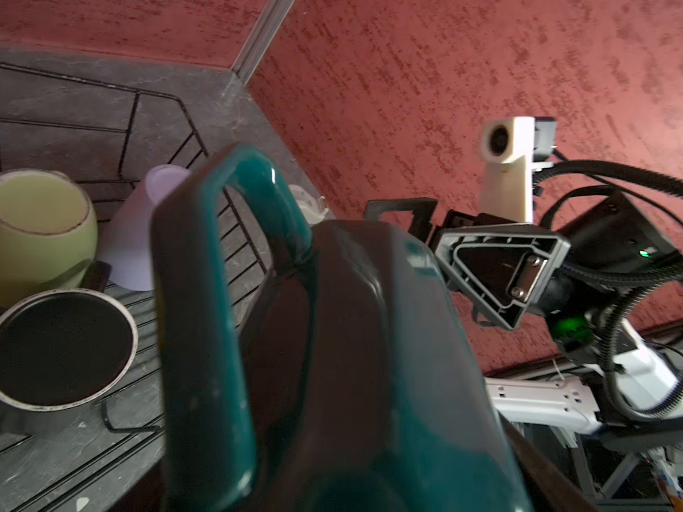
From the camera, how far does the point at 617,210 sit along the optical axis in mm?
222

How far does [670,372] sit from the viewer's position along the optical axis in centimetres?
30.7

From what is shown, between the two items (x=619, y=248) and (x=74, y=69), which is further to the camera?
(x=74, y=69)

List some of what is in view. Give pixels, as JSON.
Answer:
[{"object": "teal mug", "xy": [383, 354]}]

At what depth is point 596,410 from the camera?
39.5 centimetres

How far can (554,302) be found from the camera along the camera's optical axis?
0.264 m

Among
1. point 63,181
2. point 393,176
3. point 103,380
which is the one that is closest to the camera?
point 103,380

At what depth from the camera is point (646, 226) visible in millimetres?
211

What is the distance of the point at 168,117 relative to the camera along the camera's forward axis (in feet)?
1.656

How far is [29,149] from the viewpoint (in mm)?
343

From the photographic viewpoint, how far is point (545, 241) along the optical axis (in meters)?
0.186

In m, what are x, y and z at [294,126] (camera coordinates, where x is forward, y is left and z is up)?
(0.759, 0.122, 0.319)

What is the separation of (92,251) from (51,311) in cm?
7.3

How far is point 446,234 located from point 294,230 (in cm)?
10.8

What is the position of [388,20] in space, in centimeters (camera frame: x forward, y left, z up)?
(57.8, -9.6, 44.8)

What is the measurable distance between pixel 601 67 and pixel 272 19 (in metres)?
0.657

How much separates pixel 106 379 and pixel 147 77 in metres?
0.510

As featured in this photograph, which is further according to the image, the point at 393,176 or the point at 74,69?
the point at 393,176
